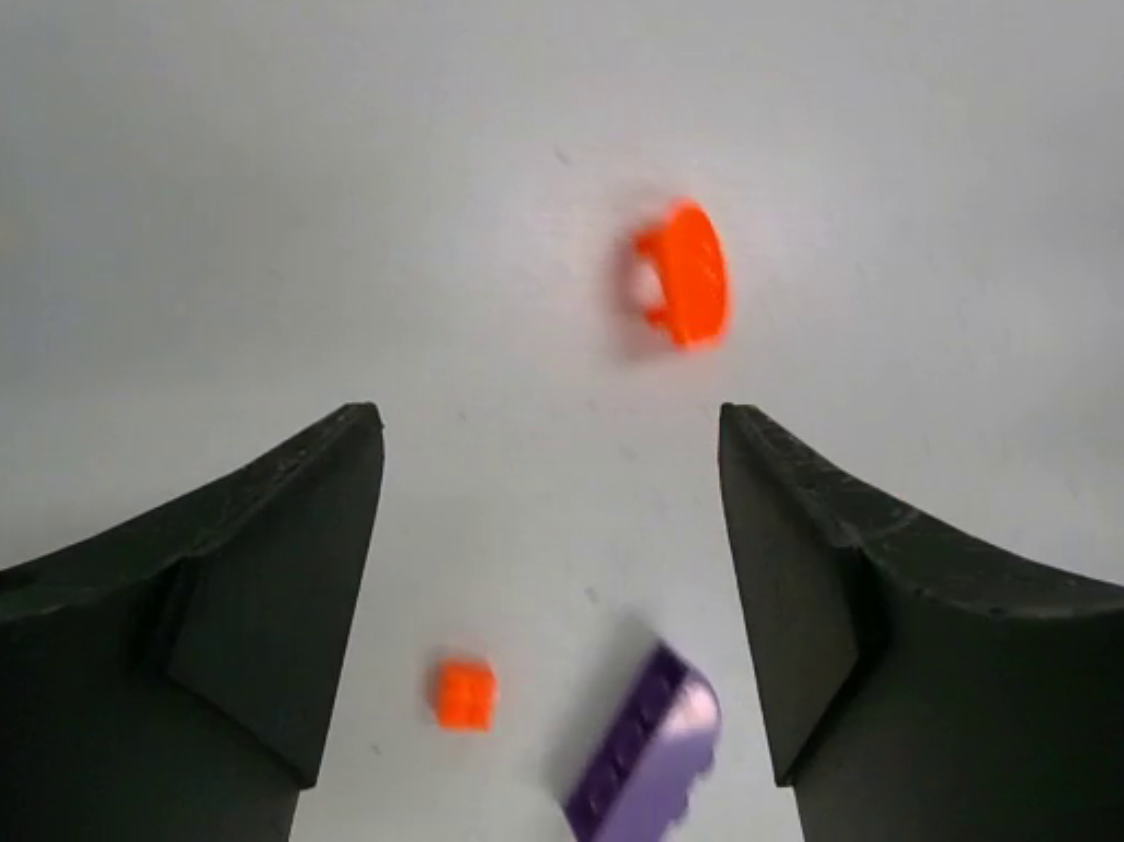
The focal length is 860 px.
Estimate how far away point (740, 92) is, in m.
0.310
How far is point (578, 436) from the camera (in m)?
0.287
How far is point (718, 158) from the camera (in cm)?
30.6
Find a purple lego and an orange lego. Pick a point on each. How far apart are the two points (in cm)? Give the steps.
Purple lego: pixel (650, 759), depth ≈ 25.5 cm
Orange lego: pixel (681, 246), depth ≈ 27.6 cm
Offset in the image plane ≈ 15.6 cm
Depth offset = 27.6 - 25.5 = 2.1 cm
Total distance = sqrt(offset in the image plane^2 + depth offset^2) = sqrt(15.6^2 + 2.1^2) = 15.7 cm
